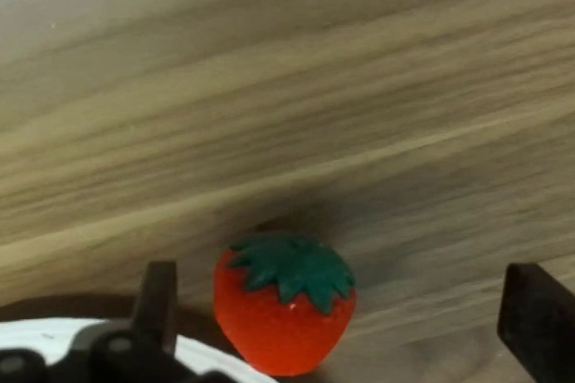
required jaw opening for the red toy strawberry - 0.044m
lens-to-red toy strawberry distance - 0.177m
